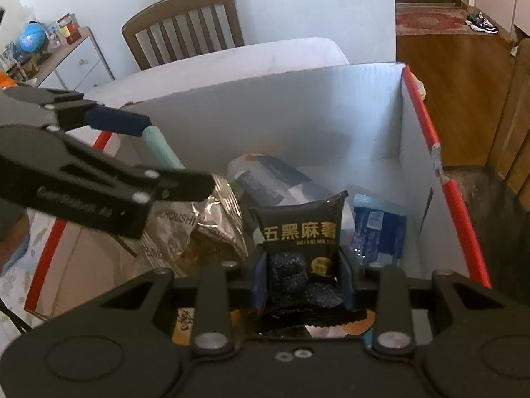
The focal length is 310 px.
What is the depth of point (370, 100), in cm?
25.8
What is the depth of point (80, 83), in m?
0.993
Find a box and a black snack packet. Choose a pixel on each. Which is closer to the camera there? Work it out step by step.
Box: at (356, 127), depth ~ 28.2 cm
Black snack packet: at (302, 235), depth ~ 13.6 cm
Depths: 13.6 < 28.2
Closer to the camera: black snack packet
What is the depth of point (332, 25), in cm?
113.7
